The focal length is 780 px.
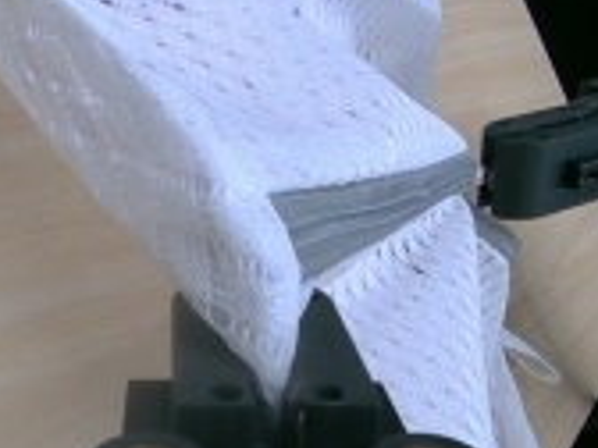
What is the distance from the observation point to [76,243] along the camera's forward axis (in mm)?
176

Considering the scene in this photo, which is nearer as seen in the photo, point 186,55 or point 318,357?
point 318,357

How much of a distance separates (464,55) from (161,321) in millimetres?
279

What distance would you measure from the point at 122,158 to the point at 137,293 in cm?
8.9

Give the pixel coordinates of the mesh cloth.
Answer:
(218, 48)

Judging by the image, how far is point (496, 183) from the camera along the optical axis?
0.773 ft

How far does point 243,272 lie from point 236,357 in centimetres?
1.0

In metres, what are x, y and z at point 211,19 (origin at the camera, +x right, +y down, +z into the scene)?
(-0.019, -0.042, 0.164)

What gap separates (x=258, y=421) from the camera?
8.1 cm

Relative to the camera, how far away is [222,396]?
8.3 centimetres

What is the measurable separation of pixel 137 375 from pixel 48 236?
3.9 cm

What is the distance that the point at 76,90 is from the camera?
0.104 m

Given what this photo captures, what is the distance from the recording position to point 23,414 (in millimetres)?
151

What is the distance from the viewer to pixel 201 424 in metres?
0.078

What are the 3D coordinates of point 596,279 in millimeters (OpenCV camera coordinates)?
(171, 34, 487)

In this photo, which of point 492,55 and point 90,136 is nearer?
point 90,136

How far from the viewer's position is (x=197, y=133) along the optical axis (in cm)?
9.5

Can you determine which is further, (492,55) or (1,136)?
(492,55)
